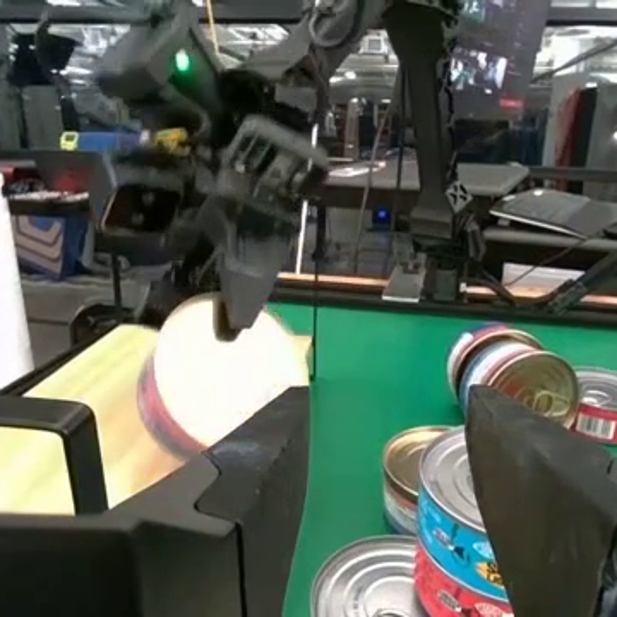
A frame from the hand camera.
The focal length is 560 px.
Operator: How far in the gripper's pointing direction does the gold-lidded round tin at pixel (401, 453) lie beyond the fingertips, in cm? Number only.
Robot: 20.9
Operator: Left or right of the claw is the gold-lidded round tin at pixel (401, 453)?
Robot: right
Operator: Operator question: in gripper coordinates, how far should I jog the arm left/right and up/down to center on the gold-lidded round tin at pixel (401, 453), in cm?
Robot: right 2.8, then down 15.1
